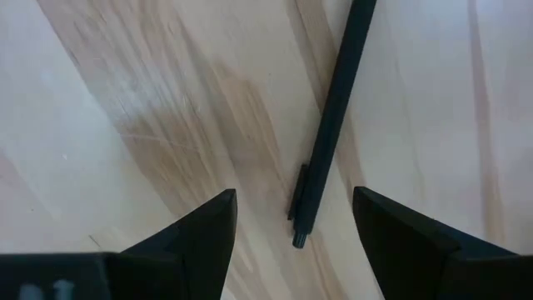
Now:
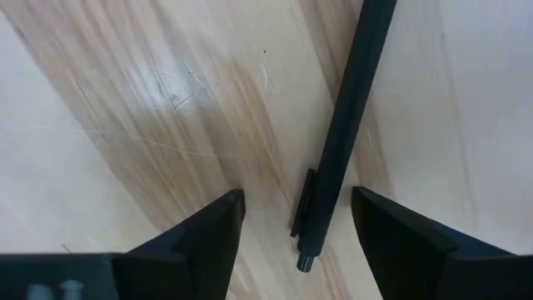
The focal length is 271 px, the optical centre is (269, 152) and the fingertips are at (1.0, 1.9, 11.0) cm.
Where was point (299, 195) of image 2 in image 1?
[294, 186]
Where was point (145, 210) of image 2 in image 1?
[166, 202]
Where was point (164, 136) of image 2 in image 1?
[186, 139]
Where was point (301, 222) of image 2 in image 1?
[296, 208]
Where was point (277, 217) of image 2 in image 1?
[276, 204]
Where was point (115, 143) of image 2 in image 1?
[145, 146]
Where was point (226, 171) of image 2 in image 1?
[235, 167]
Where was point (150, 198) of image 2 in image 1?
[171, 191]
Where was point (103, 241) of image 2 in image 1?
[127, 231]
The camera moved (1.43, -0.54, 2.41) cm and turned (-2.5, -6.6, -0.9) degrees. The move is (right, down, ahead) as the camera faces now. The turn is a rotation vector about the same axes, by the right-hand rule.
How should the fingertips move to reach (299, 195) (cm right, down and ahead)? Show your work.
Same point in image 1: (294, 186)
Lens distortion: small
With the camera's turn undone = (294, 186) rotated by (2.5, 6.6, 0.9) degrees = (325, 175)
Shift in x = 325 - 299 = 26 px
Pixels from centre = 325 - 269 = 56 px
Depth = (focal length × move right - pixels from centre × move ahead) / shift = (271 × 1.43 - 56 × 2.41) / 26 = (387.53 - 134.96) / 26 = 252.57 / 26 = 9.7 cm
Right of the camera = (x - centre x) × depth / focal length = (299 - 269) × 9.7 / 271 = 1.1 cm
Down from the camera = (y - centre y) × depth / focal length = (195 - 152) × 9.7 / 271 = 1.5 cm
Offset = (right, down, depth) - fingertips = (1.1, 1.5, 9.7) - (1.0, 1.9, 11.0) = (0.1, -0.4, -1.3) cm
Between the fingers? yes
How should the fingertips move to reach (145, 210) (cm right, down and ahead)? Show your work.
Same point in image 1: (166, 202)
Lens distortion: small
With the camera's turn undone = (166, 202) rotated by (2.5, 6.6, 0.9) degrees = (200, 187)
Shift in x = 200 - 145 = 55 px
Pixels from centre = 200 - 269 = -69 px
Depth = (focal length × move right - pixels from centre × move ahead) / shift = (271 × 1.43 - (-69) × 2.41) / 55 = (387.53 - (-166.29)) / 55 = 553.82 / 55 = 10.1 cm
Right of the camera = (x - centre x) × depth / focal length = (145 - 269) × 10.1 / 271 = -4.6 cm
Down from the camera = (y - centre y) × depth / focal length = (210 - 152) × 10.1 / 271 = 2.2 cm
Offset = (right, down, depth) - fingertips = (-4.6, 2.2, 10.1) - (1.0, 1.9, 11.0) = (-5.6, 0.3, -0.9) cm
Between the fingers? no
